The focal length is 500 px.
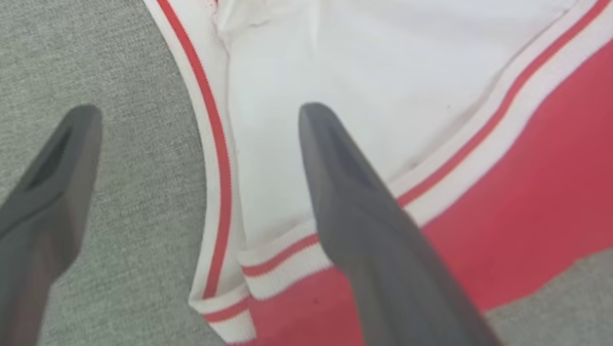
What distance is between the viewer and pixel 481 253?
181 mm

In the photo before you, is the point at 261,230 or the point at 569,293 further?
the point at 569,293

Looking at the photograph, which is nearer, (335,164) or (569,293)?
(335,164)

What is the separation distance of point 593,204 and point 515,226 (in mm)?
31

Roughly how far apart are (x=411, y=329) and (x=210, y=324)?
4.43 inches

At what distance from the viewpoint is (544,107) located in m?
0.19

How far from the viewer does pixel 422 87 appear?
0.580 feet

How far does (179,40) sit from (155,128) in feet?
0.11

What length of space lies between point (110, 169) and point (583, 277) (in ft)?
0.56

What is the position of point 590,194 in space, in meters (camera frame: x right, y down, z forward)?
(0.096, 0.006, 0.191)

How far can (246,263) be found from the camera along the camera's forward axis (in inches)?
6.32

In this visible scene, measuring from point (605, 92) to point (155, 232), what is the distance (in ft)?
0.54

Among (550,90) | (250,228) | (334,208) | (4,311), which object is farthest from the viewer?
(550,90)

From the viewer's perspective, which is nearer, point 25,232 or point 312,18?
point 25,232

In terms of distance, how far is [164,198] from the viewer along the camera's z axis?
0.553 feet

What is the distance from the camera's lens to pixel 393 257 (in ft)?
0.25

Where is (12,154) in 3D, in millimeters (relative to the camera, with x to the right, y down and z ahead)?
(-100, -5, 160)

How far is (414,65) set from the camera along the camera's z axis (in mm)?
175

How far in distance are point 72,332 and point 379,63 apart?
135 mm

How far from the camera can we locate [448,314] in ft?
0.22

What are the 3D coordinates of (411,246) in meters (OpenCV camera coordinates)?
(0.014, 0.010, 0.076)

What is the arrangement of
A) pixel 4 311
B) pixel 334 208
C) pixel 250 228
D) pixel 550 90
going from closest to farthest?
pixel 4 311 → pixel 334 208 → pixel 250 228 → pixel 550 90

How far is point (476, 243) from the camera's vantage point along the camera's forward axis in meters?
0.18
